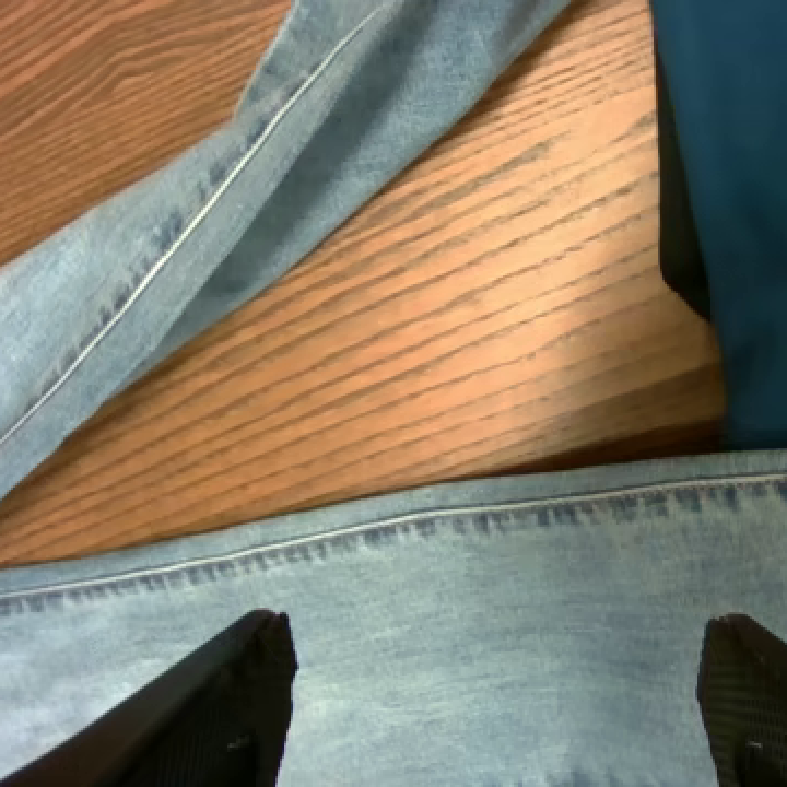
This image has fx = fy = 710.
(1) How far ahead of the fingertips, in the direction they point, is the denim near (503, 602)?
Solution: 16.5 centimetres
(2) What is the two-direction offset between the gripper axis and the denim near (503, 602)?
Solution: 0.3 centimetres right; 13.6 centimetres down
